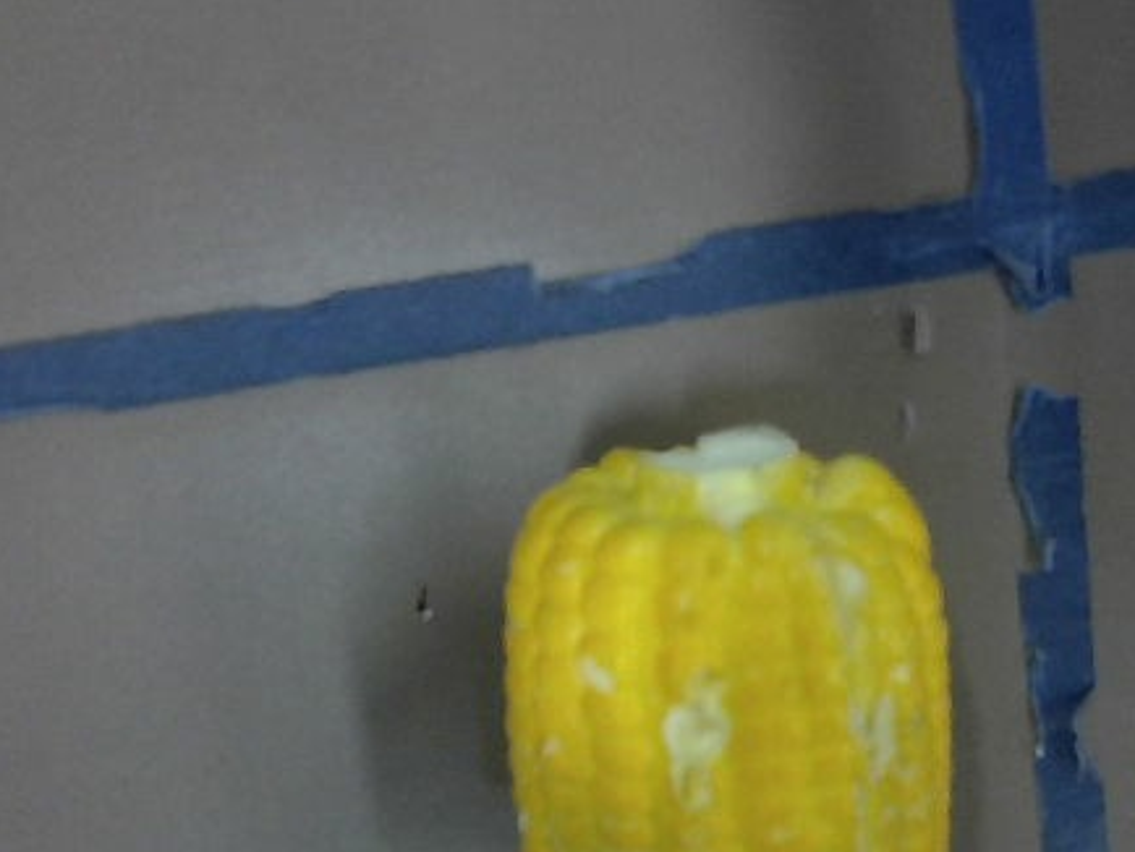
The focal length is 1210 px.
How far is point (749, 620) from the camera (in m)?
0.12
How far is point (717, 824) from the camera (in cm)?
11.9
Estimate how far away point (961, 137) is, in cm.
15.0
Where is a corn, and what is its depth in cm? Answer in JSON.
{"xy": [730, 641], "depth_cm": 11.7}
